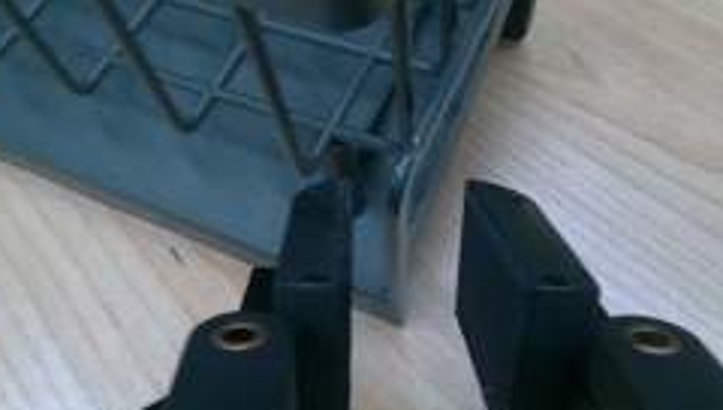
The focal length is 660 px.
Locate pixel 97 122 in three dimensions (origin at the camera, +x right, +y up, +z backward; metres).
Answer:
(-0.070, 0.022, -0.173)

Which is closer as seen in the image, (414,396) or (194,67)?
(414,396)

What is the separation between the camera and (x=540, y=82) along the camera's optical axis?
0.606 feet

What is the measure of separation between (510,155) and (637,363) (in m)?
0.111

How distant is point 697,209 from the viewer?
0.532 ft

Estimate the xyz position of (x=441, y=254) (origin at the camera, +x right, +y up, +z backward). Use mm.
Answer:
(20, -12, -162)

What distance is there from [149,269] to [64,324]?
0.025m

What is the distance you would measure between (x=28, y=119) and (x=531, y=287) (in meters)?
0.154

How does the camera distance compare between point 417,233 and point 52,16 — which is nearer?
point 417,233

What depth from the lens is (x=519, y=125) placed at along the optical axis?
17.9 cm

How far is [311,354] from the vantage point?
0.256 ft

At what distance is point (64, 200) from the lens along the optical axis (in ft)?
0.596

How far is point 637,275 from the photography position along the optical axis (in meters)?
0.156

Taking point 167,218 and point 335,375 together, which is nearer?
point 335,375

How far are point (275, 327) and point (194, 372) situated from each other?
0.011 meters

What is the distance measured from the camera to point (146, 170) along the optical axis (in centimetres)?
16.6

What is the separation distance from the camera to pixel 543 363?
79 millimetres
